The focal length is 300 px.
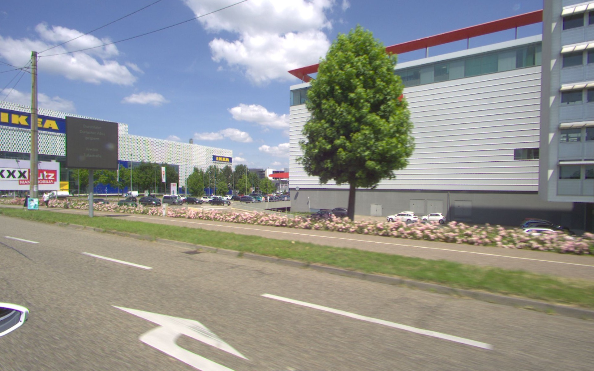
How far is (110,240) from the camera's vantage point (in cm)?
995

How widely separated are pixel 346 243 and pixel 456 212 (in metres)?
46.6

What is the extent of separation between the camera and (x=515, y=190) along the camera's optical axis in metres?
44.5

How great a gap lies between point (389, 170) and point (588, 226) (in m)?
34.7

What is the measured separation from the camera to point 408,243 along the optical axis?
922 cm

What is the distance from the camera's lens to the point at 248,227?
13.4 metres

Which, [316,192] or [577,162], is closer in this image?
[577,162]

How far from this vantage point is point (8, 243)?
9069mm

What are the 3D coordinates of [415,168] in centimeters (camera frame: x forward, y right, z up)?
(5204, 2027, 366)

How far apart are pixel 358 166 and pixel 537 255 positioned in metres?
6.10

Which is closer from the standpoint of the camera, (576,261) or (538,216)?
(576,261)

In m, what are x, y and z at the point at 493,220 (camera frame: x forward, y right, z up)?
(46.14, 29.84, -4.31)

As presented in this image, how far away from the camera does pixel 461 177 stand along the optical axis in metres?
48.3

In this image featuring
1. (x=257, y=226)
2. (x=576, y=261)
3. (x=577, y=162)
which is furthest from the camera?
(x=577, y=162)

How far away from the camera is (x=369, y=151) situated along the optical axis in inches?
442

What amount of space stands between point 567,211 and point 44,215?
56.9m

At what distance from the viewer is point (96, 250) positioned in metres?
8.05

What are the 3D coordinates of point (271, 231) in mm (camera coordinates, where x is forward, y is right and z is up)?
(11672, -1004, -1499)

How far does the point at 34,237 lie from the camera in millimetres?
10277

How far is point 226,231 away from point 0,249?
6157 millimetres

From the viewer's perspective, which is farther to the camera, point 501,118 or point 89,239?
point 501,118

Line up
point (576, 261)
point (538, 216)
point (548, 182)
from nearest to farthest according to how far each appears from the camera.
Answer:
1. point (576, 261)
2. point (548, 182)
3. point (538, 216)

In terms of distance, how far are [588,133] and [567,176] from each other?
4.03 m
